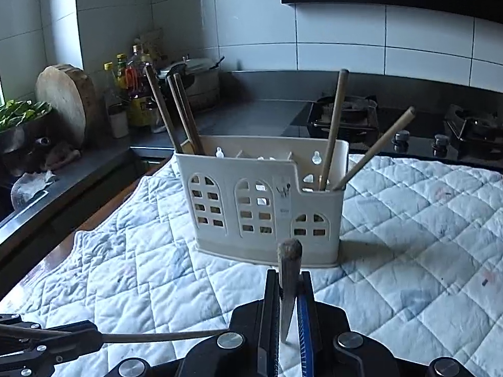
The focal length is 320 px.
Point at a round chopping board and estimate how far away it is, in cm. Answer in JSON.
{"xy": [61, 85], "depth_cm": 74.4}
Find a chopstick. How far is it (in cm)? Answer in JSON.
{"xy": [408, 115], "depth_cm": 24.9}
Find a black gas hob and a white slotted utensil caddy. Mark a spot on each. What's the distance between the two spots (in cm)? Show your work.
Black gas hob: pixel (462, 136), depth: about 77.3 cm
White slotted utensil caddy: pixel (252, 196), depth: about 34.2 cm
Gap in the image plane: about 56.7 cm
Depth gap = 77.3 - 34.2 = 43.1 cm
Distance = sqrt(gap in the image plane^2 + depth gap^2) = sqrt(56.7^2 + 43.1^2) = 71.2 cm
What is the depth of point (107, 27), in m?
0.92
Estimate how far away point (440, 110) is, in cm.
100.9
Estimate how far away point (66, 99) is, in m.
0.77
